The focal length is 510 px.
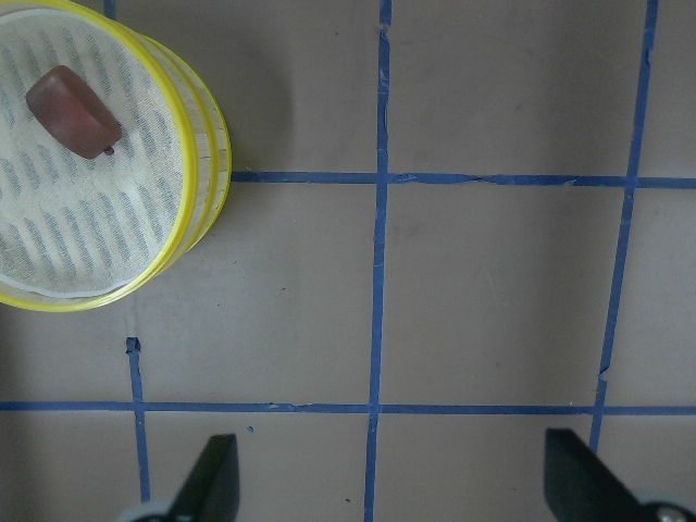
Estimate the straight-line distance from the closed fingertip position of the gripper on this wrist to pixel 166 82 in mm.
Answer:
285

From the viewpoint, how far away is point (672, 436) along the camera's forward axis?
1.760ft

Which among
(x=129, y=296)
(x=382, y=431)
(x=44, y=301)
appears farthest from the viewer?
(x=382, y=431)

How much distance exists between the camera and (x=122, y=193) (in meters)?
0.383

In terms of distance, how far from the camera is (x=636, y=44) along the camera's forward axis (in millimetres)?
448

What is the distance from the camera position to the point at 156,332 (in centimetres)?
50.2

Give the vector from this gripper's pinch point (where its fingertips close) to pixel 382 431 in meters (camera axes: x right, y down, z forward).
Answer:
(0.022, 0.119, 0.370)

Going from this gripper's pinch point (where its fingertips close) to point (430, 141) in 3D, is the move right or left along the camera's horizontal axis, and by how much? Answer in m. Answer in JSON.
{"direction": "right", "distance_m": 0.062}

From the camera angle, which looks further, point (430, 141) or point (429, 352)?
point (429, 352)

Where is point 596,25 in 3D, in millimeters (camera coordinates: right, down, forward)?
(218, -210, 444)

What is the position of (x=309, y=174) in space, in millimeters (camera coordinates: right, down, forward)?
(-37, -82, 471)

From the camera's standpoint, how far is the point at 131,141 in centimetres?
37.4

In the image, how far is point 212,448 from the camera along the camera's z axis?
138 millimetres

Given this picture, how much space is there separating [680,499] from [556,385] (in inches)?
8.08

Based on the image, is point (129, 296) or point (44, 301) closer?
point (44, 301)

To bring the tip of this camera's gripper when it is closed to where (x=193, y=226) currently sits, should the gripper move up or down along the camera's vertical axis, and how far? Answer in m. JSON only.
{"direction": "up", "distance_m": 0.086}

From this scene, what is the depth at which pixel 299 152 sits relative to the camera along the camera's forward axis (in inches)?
18.36

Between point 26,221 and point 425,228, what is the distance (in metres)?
0.333

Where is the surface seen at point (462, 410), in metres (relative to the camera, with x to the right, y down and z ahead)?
(0.118, 0.154, 0.527)

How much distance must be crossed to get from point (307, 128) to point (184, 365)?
0.871 feet

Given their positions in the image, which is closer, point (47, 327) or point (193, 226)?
point (193, 226)

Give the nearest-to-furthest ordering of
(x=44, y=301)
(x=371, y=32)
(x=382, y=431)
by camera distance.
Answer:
(x=44, y=301) → (x=371, y=32) → (x=382, y=431)

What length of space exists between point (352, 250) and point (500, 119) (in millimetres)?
182

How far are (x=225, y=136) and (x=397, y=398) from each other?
1.011 ft

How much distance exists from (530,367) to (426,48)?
32.6 cm

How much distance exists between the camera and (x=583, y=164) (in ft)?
1.541

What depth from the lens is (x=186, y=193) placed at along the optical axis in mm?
357
